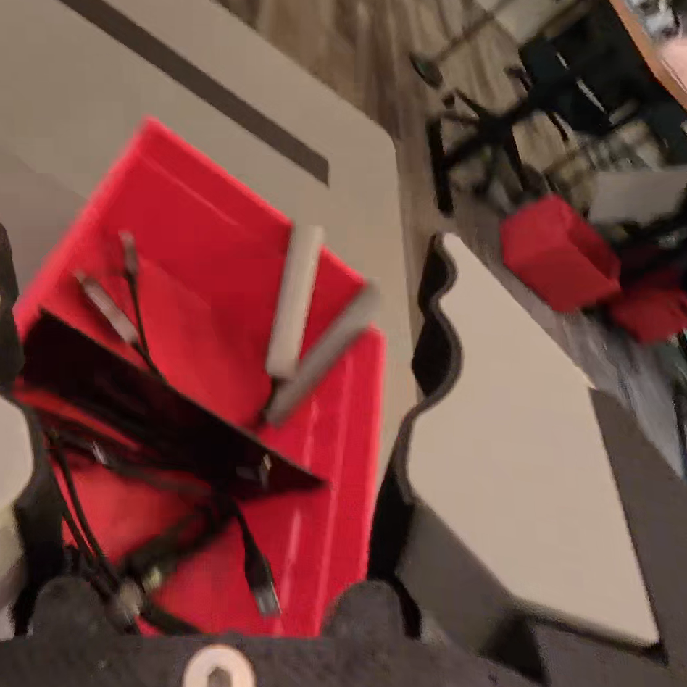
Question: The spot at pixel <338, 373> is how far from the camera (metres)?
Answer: About 0.415 m.

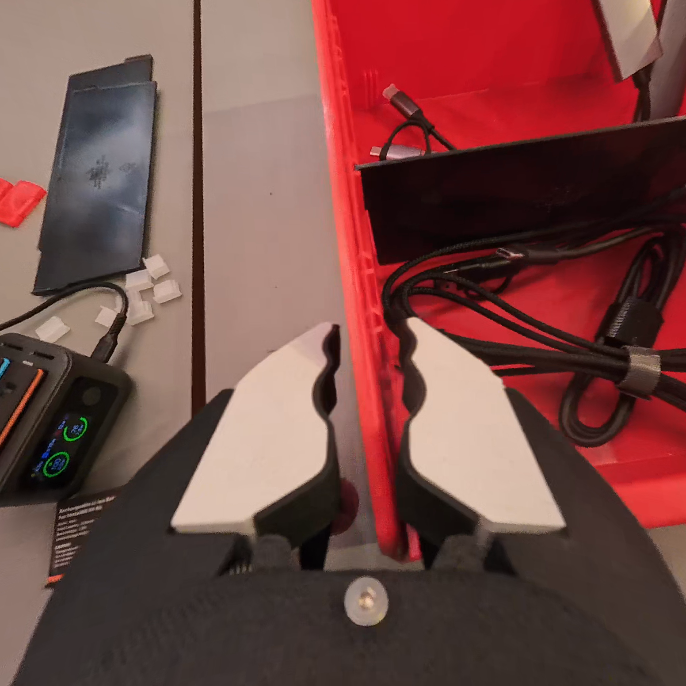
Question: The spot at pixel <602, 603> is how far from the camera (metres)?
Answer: About 0.048 m.

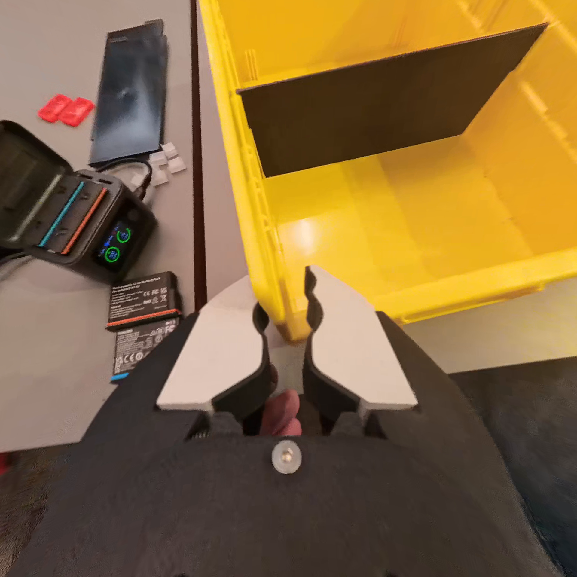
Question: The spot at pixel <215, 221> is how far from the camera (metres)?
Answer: About 0.211 m.

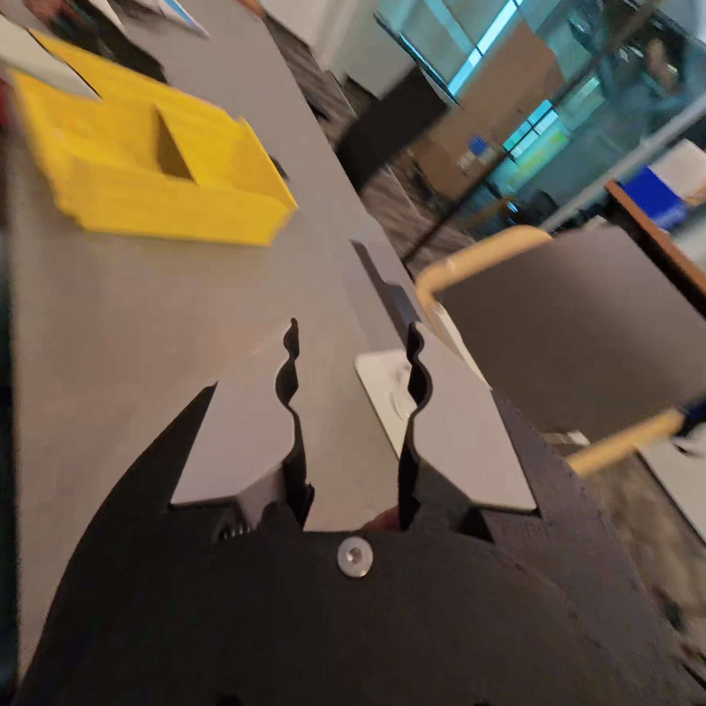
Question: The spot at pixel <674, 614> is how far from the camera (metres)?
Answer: About 2.073 m.

